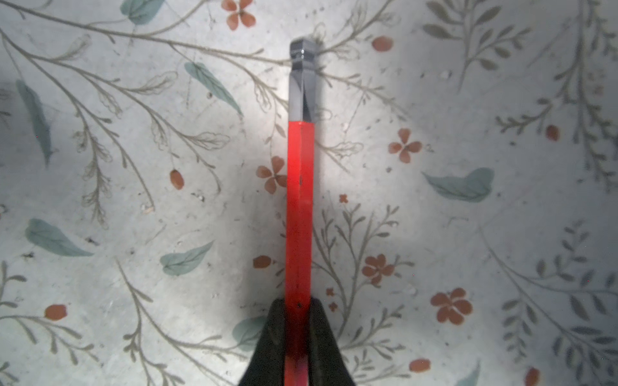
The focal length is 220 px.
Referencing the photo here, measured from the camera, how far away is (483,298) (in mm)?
93

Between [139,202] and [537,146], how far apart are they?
16.8 cm

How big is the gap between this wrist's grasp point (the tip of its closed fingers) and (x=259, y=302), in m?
0.017

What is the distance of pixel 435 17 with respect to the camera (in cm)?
8.4

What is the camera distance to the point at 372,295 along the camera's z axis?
95 mm

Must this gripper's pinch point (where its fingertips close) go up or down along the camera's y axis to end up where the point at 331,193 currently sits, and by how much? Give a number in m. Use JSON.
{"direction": "up", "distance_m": 0.048}

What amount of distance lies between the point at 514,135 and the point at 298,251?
0.317 ft

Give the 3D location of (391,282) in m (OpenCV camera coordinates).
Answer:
(0.041, 0.038, 0.094)

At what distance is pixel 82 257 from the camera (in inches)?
3.88

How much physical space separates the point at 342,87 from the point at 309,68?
16 mm

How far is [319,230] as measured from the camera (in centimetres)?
9.3

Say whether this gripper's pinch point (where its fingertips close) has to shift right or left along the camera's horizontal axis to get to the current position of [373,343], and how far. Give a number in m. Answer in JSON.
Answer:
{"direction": "right", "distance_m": 0.035}

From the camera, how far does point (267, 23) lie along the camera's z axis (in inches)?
3.40

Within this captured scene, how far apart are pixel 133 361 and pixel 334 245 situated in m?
0.108

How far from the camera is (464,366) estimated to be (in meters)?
0.096

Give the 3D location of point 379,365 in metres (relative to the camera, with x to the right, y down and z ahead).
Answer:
(0.037, 0.075, 0.098)

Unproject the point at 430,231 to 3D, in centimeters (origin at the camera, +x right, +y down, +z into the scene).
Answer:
(5.6, 1.7, 9.1)

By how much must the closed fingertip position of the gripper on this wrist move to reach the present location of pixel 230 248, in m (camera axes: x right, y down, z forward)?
(-0.029, -0.026, 0.001)

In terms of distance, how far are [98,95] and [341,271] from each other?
0.413ft

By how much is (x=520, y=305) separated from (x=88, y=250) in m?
0.192

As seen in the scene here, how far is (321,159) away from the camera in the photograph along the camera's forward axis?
90mm

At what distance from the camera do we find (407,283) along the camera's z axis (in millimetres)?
94
